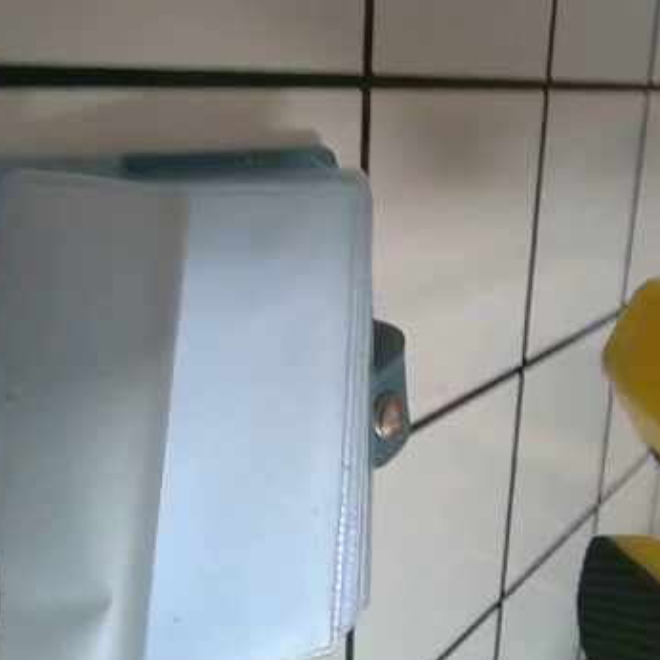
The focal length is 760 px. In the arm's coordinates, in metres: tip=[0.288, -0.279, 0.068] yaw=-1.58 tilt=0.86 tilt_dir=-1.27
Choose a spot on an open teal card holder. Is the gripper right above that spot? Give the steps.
Open teal card holder: pixel (243, 405)
Where the gripper would land: (127, 484)
Error right in the picture ~ 0.028 m
Error up in the picture ~ 0.004 m
Picture right, in the arm's axes = (cos(yaw), sin(yaw)) = (cos(-1.58), sin(-1.58)) = (-0.009, -1.000)
Picture up, in the arm's axes = (-sin(yaw), cos(yaw)) = (1.000, -0.009)
Move = error right * picture right + error up * picture up = 0.028 * (-0.009, -1.000) + 0.004 * (1.000, -0.009) = (0.004, -0.028) m
Goal = tip + move = (0.288, -0.279) + (0.004, -0.028) = (0.292, -0.307) m
Distance to move = sqrt(0.004**2 + (-0.028)**2) = 0.028 m
Lined up (within 0.02 m)? 0.028 >= 0.02, so no
